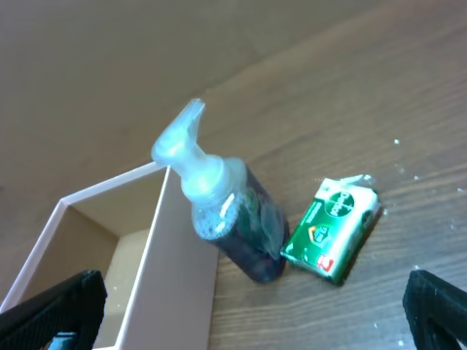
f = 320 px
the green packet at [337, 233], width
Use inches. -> Approx. 2.2 inches
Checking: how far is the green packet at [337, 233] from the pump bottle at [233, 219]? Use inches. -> Approx. 3.6 inches
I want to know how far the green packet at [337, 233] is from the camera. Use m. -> Approx. 0.268 meters
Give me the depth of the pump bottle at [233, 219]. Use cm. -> Approx. 24.3 centimeters
